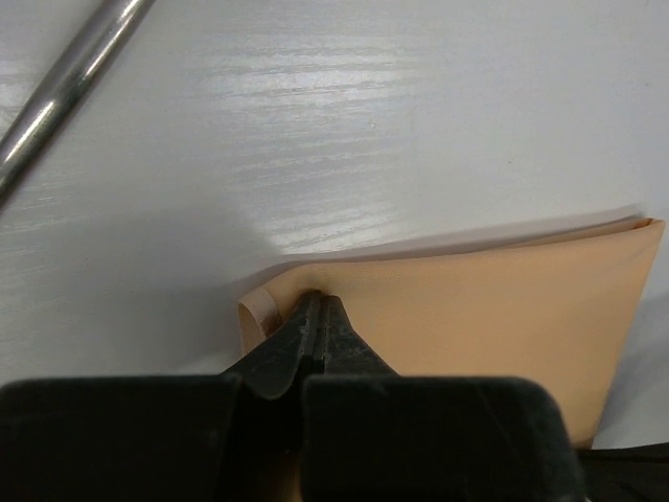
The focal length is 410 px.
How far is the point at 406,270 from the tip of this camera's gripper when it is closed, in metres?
0.036

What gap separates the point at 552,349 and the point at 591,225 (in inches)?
2.96

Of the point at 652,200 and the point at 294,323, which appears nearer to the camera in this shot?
the point at 294,323

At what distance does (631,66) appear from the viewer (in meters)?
0.188

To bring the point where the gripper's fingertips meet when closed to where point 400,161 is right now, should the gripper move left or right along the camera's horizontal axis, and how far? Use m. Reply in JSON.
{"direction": "right", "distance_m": 0.029}

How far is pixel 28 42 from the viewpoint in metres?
0.090

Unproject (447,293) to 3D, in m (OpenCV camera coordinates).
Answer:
(0.048, 0.016, 0.176)

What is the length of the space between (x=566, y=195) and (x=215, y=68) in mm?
171

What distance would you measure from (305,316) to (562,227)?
15.6 cm

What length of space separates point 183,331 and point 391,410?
0.373 feet

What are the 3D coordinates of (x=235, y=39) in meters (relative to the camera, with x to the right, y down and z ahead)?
(-0.027, -0.059, 0.109)

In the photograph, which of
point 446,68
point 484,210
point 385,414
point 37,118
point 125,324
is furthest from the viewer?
point 484,210

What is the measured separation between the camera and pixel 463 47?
0.143 meters

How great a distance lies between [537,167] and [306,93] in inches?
4.56

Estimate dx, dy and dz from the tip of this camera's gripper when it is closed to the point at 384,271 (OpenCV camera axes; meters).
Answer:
(0.023, -0.011, 0.005)

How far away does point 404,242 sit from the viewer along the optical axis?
16.1 centimetres

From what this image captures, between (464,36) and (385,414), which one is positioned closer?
(385,414)

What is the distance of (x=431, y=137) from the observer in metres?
0.150

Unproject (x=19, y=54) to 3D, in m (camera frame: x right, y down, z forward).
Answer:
(-0.071, -0.045, 0.090)

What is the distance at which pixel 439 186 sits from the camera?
160mm

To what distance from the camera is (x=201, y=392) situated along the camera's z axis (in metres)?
0.033

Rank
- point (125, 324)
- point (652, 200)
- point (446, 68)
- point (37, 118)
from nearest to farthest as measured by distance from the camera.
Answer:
point (37, 118) < point (125, 324) < point (446, 68) < point (652, 200)

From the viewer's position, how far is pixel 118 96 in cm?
10.2

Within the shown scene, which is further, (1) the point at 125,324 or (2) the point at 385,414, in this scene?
(1) the point at 125,324

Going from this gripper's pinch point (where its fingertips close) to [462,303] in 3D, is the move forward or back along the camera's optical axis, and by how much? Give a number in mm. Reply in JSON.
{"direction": "forward", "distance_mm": 34}

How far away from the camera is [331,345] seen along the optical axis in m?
0.094

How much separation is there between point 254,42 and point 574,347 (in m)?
0.247
